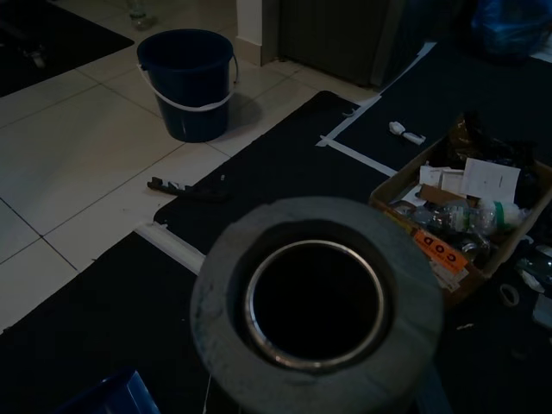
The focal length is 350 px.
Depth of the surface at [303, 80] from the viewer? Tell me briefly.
Relative to the camera, the surface at [303, 80] sits at a depth of 1590 mm.
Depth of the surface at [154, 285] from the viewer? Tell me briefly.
Relative to the camera, the surface at [154, 285] sits at a depth of 872 mm.
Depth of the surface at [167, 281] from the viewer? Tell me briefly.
Relative to the camera, the surface at [167, 281] sits at a depth of 880 mm.
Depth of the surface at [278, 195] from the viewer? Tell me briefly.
Relative to the camera, the surface at [278, 195] sits at a depth of 1091 mm.
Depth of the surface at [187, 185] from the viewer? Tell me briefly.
Relative to the camera, the surface at [187, 185] sits at a depth of 1101 mm.
